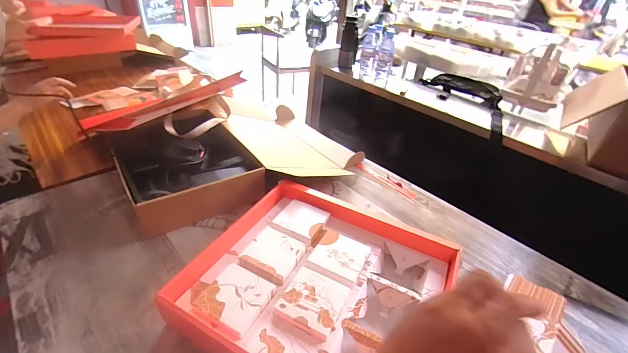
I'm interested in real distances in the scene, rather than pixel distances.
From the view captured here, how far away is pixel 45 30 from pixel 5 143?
1.520 feet

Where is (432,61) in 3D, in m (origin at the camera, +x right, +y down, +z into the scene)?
(0.548, -0.531, 1.400)

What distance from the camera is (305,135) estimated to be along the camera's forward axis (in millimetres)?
1026

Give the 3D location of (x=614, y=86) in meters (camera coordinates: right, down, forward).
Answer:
(0.802, -0.240, 0.813)

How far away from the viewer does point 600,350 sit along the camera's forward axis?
0.47 metres

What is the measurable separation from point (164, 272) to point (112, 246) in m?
0.13

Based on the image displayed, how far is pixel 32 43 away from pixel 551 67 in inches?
79.36

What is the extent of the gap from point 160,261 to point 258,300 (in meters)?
0.22

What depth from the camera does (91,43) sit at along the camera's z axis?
1.26 meters

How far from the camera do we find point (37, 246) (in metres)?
0.56

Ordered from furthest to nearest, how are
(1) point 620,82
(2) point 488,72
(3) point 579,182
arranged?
(2) point 488,72
(3) point 579,182
(1) point 620,82

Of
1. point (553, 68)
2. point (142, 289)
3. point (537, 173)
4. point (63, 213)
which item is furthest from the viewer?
point (553, 68)

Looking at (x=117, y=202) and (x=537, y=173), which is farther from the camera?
(x=537, y=173)

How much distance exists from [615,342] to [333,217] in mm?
496

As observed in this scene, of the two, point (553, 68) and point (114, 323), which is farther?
point (553, 68)

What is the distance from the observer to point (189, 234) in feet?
1.99

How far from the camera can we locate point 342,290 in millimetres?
469

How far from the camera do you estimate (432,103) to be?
1128 mm

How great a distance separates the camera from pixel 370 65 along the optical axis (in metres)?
1.32

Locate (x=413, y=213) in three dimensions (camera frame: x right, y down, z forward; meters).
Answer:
(0.233, 0.087, 0.710)

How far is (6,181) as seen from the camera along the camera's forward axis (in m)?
0.96

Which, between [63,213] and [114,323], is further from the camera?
[63,213]

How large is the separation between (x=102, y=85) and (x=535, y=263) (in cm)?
156.4
